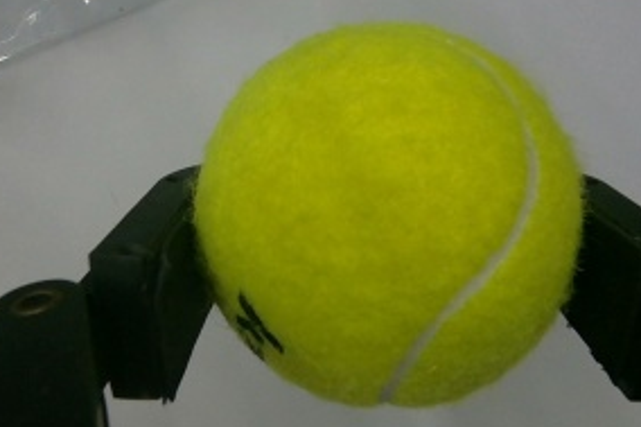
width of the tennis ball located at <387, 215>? It's about 5.8 cm across.
